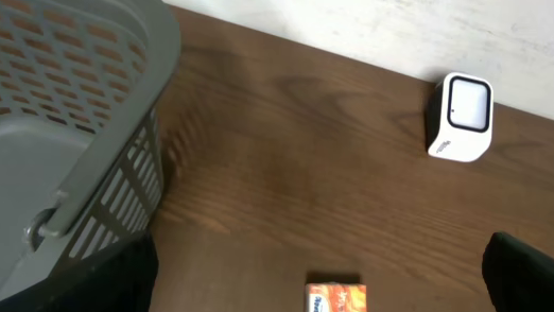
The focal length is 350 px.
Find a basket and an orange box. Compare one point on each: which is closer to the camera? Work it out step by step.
Basket: pixel (78, 37), depth: about 29.2 cm
Orange box: pixel (338, 301), depth: about 40.3 cm
Compare the depths: 29.2 < 40.3
Answer: basket
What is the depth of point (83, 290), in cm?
6.9
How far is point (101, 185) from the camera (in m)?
0.19
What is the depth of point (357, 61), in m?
0.64
